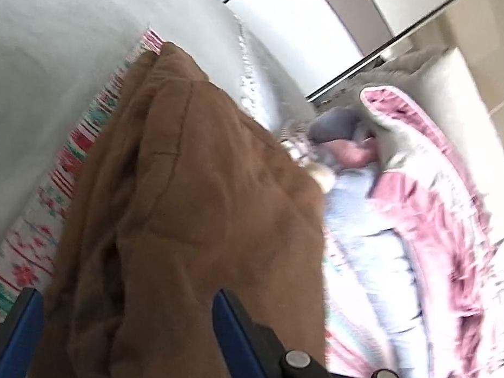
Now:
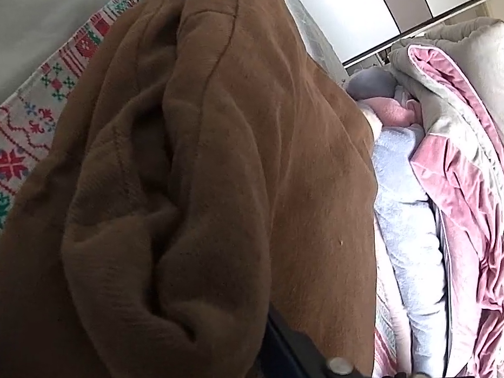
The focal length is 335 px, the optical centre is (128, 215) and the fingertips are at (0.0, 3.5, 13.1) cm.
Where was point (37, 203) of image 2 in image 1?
[53, 313]
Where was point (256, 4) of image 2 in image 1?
[198, 132]
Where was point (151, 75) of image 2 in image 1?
[117, 213]
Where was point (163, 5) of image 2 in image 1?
[126, 138]
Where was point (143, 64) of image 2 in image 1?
[113, 203]
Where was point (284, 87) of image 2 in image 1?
[215, 208]
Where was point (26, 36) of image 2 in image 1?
[22, 162]
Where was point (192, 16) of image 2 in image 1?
[146, 158]
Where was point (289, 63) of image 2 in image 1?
[224, 178]
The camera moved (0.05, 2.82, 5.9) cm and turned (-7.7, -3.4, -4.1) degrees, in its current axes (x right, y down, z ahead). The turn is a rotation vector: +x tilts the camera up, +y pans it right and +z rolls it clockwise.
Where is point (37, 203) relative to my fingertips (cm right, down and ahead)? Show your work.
Match in image 1: (53, 313)
Lens distortion: too large to triangulate
Depth ≈ 11.2 cm
Right of the camera = (x − centre x) × depth ÷ focal length = (37 − 128) × 11.2 ÷ 335 = -3.0 cm
Down from the camera = (y − centre y) × depth ÷ focal length = (203 − 215) × 11.2 ÷ 335 = -0.4 cm
From the fingertips = (right, down, depth) − fingertips = (-3.0, -0.4, 11.2) − (0.0, 3.5, 13.1) = (-3.0, -3.9, -1.9) cm
Would the fingertips close on that exact spot? no
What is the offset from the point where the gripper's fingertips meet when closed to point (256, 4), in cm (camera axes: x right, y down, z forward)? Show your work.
Match in image 1: (198, 132)
Lens distortion: too large to triangulate
Depth ≈ 12.5 cm
Right of the camera ≈ 6.0 cm
Down from the camera ≈ -9.9 cm
From the fingertips = (right, down, depth) − fingertips = (6.0, -9.9, 12.5) − (0.0, 3.5, 13.1) = (6.0, -13.4, -0.6) cm
Would the fingertips close on that exact spot? no
